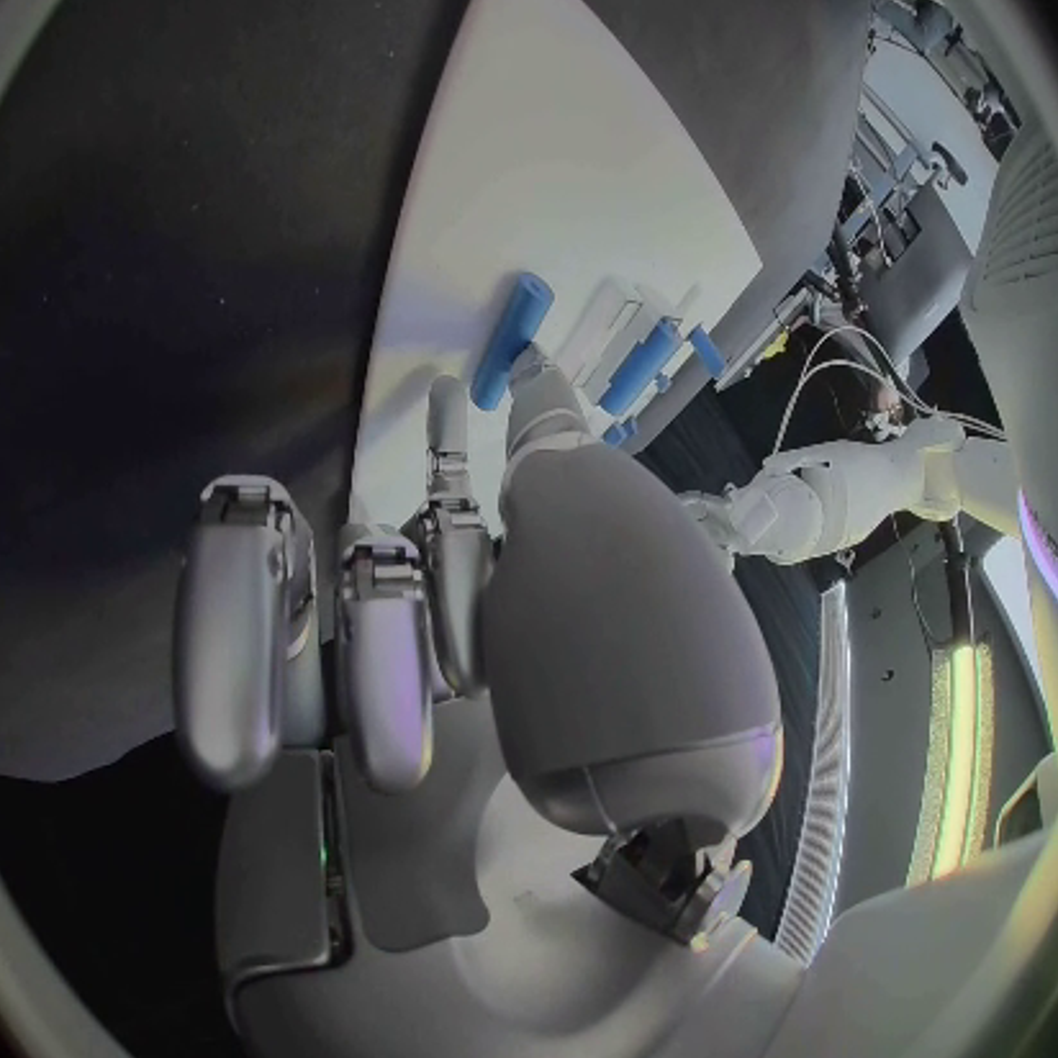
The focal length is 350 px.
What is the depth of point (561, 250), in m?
0.12
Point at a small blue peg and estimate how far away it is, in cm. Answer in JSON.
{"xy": [514, 342], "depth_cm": 12.8}
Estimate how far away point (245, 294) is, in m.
0.06
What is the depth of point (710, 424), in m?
2.26
